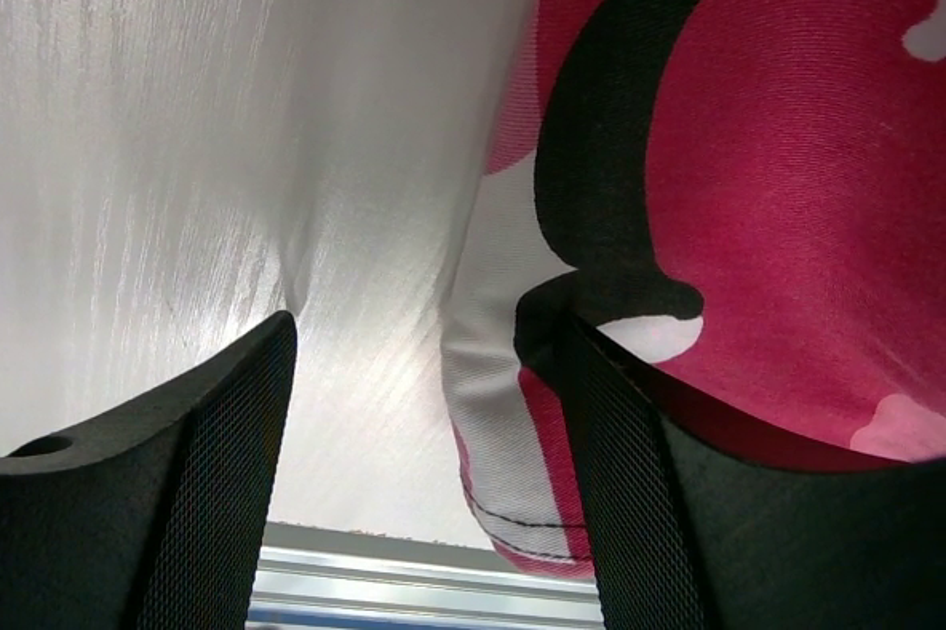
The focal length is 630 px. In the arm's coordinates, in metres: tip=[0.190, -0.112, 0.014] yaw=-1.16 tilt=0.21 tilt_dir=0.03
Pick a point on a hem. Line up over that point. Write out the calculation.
Hem: at (523, 488)
Going straight down, the gripper lands at: (419, 304)
Offset right in the image: about 0.025 m
Offset up in the image: about -0.045 m
Image right, in the arm's axes = (cos(yaw), sin(yaw)) = (cos(-1.16), sin(-1.16)) = (0.399, -0.917)
Image up, in the arm's axes = (-sin(yaw), cos(yaw)) = (0.917, 0.399)
Move = offset right * image right + offset up * image up = 0.025 * (0.399, -0.917) + (-0.045) * (0.917, 0.399) = (-0.031, -0.041) m
Goal = tip + move = (0.190, -0.112) + (-0.031, -0.041) = (0.159, -0.153) m
Length of the move = sqrt((-0.031)^2 + (-0.041)^2) = 0.051 m
Already lined up (within 0.02 m)? 0.051 >= 0.02, so no
